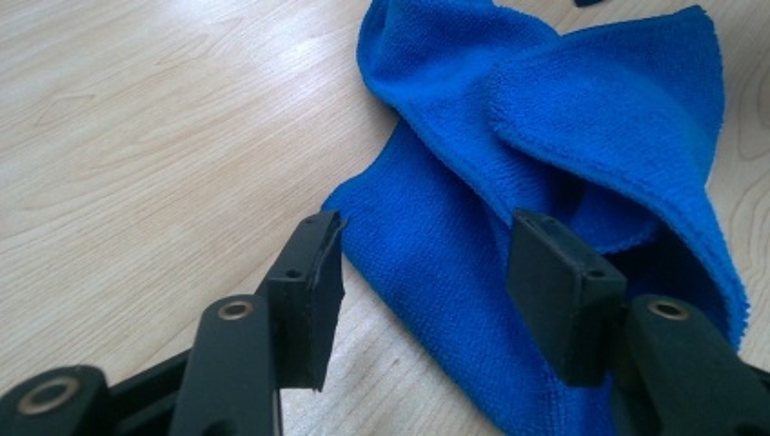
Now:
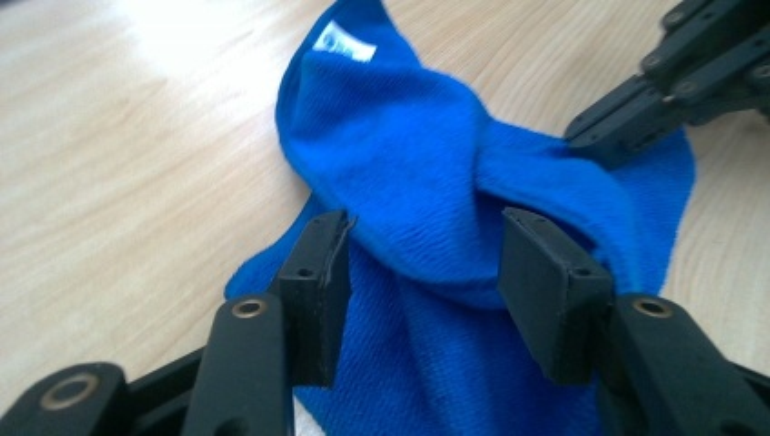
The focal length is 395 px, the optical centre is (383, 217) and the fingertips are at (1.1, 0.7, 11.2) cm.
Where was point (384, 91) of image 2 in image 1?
[471, 33]
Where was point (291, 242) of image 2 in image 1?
[380, 172]
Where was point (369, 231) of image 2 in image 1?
[462, 162]
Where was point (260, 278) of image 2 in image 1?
[356, 200]
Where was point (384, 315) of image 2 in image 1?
[470, 244]
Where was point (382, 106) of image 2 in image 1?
[469, 47]
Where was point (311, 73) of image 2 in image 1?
[400, 11]
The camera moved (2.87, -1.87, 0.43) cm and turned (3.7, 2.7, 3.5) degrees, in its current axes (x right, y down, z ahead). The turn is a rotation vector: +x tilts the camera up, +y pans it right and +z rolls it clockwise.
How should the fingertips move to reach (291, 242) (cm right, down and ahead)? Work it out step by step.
Match in image 1: (380, 172)
Lens distortion: small
With the camera's turn undone = (380, 172) rotated by (-3.7, -2.7, -3.5) degrees = (359, 198)
Shift in x = 359 - 291 = 68 px
Pixels from centre = 359 - 383 = -24 px
Depth = (focal length * move right - pixels from centre * move ahead) / shift = (395 * 2.87 - (-24) * 0.43) / 68 = (1133.65 - (-10.32)) / 68 = 1143.97 / 68 = 16.8 cm
Right of the camera = (x - centre x) * depth / focal length = (291 - 383) * 16.8 / 395 = -3.9 cm
Down from the camera = (y - centre y) * depth / focal length = (242 - 217) * 16.8 / 395 = 1.1 cm
Offset = (right, down, depth) - fingertips = (-3.9, 1.1, 16.8) - (1.1, 0.7, 11.2) = (-5.0, 0.4, 5.6) cm
Between the fingers? no
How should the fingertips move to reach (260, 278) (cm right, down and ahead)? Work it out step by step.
Match in image 1: (356, 200)
Lens distortion: small
With the camera's turn undone = (356, 200) rotated by (-3.7, -2.7, -3.5) degrees = (337, 228)
Shift in x = 337 - 260 = 77 px
Pixels from centre = 337 - 383 = -46 px
Depth = (focal length * move right - pixels from centre * move ahead) / shift = (395 * 2.87 - (-46) * 0.43) / 77 = (1133.65 - (-19.78)) / 77 = 1153.43 / 77 = 15.0 cm
Right of the camera = (x - centre x) * depth / focal length = (260 - 383) * 15.0 / 395 = -4.7 cm
Down from the camera = (y - centre y) * depth / focal length = (278 - 217) * 15.0 / 395 = 2.3 cm
Offset = (right, down, depth) - fingertips = (-4.7, 2.3, 15.0) - (1.1, 0.7, 11.2) = (-5.8, 1.6, 3.8) cm
Between the fingers? no
